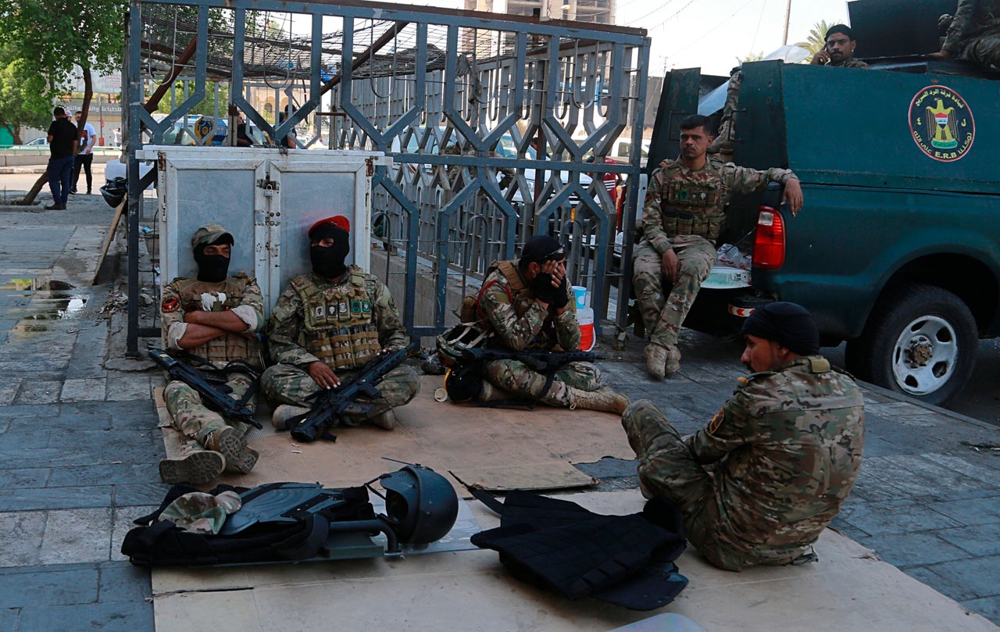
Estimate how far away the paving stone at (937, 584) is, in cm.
374.8
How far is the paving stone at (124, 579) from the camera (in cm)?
327.1
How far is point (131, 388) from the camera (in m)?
5.566
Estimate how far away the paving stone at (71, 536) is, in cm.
360.4
